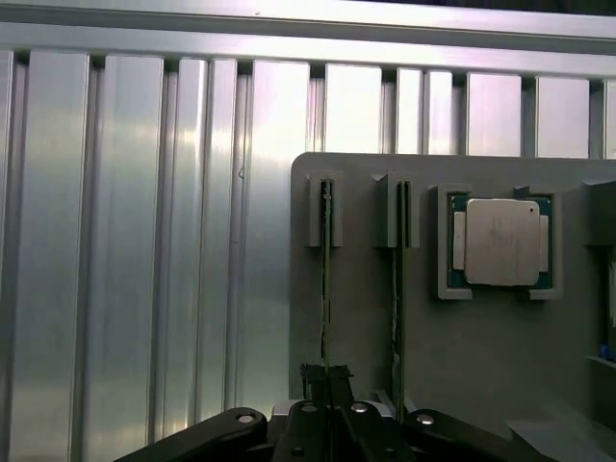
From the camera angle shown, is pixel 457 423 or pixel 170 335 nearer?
pixel 457 423

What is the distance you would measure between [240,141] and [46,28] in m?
0.121

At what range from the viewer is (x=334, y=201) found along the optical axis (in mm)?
176

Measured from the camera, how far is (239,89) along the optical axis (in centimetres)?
20.9

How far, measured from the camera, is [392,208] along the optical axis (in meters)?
0.177

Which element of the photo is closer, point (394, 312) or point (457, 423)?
point (457, 423)

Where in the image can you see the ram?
(327, 288)

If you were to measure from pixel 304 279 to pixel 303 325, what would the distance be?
24 mm

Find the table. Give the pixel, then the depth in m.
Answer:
[145,288], 0.200 m

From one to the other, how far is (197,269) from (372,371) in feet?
0.347

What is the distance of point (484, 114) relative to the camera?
210 millimetres

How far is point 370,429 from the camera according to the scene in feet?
0.309

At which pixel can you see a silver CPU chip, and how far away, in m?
(502,241), 0.187 m

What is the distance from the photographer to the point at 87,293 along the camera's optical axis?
19.9 cm

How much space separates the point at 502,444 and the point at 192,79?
8.21 inches

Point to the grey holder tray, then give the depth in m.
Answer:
(362, 318), 0.196 m

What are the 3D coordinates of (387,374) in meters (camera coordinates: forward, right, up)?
(0.196, 0.042, -0.072)

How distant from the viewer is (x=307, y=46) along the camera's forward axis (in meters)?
0.209

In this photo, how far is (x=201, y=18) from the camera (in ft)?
0.677

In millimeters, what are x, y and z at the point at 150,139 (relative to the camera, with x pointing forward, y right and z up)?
(203, -84, 52)
